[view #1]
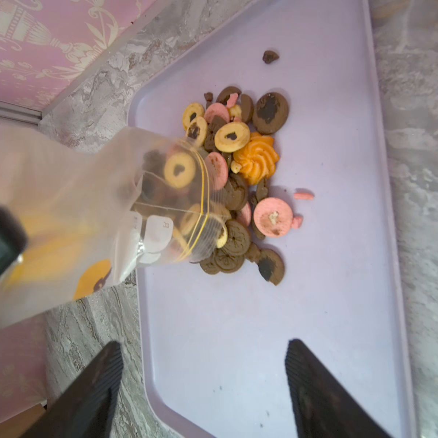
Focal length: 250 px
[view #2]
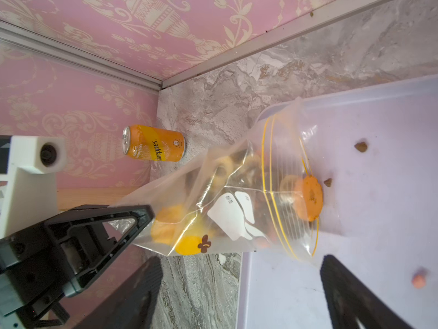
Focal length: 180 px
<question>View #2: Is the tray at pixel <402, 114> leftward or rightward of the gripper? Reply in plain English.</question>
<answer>With respect to the fingers, the tray at pixel <402, 114> is located on the right.</answer>
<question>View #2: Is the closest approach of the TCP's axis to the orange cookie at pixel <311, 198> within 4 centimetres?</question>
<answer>no</answer>
